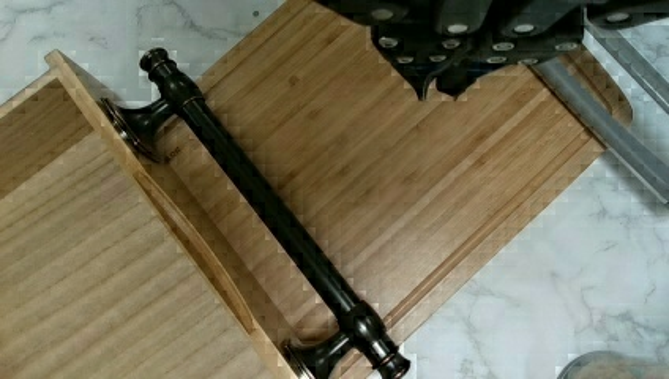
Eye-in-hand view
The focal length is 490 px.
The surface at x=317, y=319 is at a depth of 15.9 inches.
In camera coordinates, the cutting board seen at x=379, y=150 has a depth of 16.9 inches.
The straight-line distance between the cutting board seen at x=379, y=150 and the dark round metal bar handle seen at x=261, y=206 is 4.8 inches.
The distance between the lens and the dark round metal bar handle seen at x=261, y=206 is 14.4 inches.
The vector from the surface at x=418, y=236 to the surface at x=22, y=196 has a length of 13.8 inches.
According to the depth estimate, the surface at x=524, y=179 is 16.5 inches from the camera.
